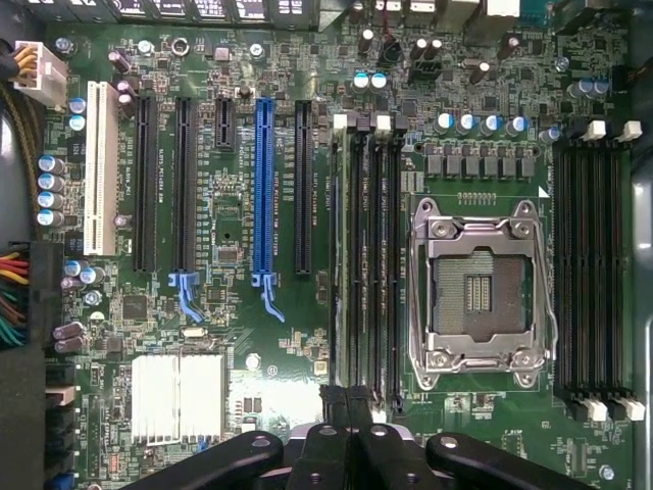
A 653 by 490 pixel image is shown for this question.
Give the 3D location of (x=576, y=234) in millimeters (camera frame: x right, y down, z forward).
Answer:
(140, -9, 221)

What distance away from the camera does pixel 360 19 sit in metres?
0.218

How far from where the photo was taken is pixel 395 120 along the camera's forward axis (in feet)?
0.659

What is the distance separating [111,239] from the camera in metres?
0.204

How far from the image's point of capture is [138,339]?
0.685 ft

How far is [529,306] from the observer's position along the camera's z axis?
0.720 ft

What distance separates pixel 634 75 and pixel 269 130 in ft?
0.674

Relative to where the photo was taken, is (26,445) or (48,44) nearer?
(26,445)

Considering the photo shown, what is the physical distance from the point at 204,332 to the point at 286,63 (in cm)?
15.1

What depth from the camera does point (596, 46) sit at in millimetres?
229

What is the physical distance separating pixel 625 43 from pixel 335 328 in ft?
0.767

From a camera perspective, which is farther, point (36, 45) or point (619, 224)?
point (619, 224)

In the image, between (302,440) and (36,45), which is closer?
(302,440)

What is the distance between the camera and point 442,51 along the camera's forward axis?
0.222 metres

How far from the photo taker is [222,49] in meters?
0.214

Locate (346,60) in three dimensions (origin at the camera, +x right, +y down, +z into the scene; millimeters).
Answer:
(11, -104, 219)

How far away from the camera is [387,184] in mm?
217

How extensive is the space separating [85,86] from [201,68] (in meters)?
0.062

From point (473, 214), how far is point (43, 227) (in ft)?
0.749

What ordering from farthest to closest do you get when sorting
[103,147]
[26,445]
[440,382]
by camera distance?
[440,382]
[103,147]
[26,445]

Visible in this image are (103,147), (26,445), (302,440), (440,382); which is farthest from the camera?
(440,382)

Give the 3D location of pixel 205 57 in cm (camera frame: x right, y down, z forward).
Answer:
(-6.5, -10.3, 21.5)

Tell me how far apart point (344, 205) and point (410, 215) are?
0.036 metres
